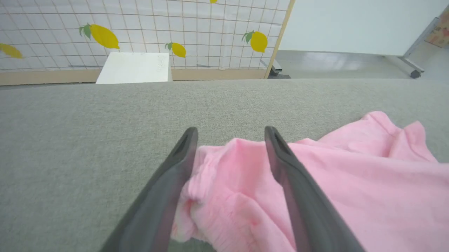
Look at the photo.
Input: From where the camera sits, does the wide bench at <70, 140> lie nearer than the castor at <415, 73>?
Output: Yes.
Input: From the camera, how far is the white block at <135, 68>? Round it. Answer in a sentence.
Output: Along the camera's viewing axis, the white block at <135, 68> is 0.61 metres out.
Input: What's the depth of the spot at <139, 38> in this frame? Round it. Tell me briefly.
Output: The depth of the spot at <139, 38> is 0.63 metres.
Input: What's the straight distance from the bare grey floor at <333, 64> over to the castor at <415, 73>? Round it. Answer in a sentence.
Output: A string stretched from the bare grey floor at <333, 64> to the castor at <415, 73> would measure 0.73 metres.
Input: What's the camera's distance to the spot at <54, 239>? Round it. Answer in a sentence.
Output: The photo places the spot at <54, 239> at a depth of 0.12 metres.
Input: Tell me: the spot at <136, 217> or the bare grey floor at <333, 64>, which is nearer the camera? Answer in a sentence.
Output: The nearer to the camera, of the spot at <136, 217> and the bare grey floor at <333, 64>, is the spot at <136, 217>.
Input: The spot at <44, 241> — depth? Round it. Answer in a sentence.
Output: From the lens, the spot at <44, 241> is about 0.12 metres away.
Input: The spot at <248, 131> — depth? Round it. Answer in a sentence.
Output: The camera is separated from the spot at <248, 131> by 0.20 metres.
